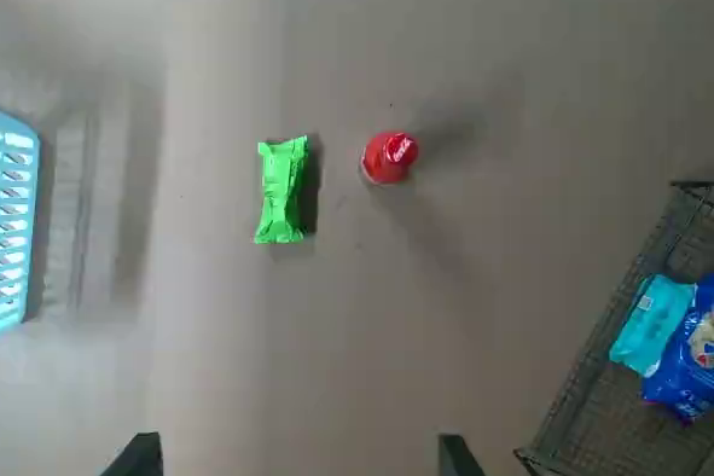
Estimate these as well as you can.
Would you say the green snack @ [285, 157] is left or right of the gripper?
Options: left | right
left

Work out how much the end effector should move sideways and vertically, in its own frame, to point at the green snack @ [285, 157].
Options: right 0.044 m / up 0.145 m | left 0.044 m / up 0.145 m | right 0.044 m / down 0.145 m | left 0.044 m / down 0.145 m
left 0.044 m / up 0.145 m

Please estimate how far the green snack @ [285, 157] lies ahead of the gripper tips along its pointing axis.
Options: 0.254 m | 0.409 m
0.409 m

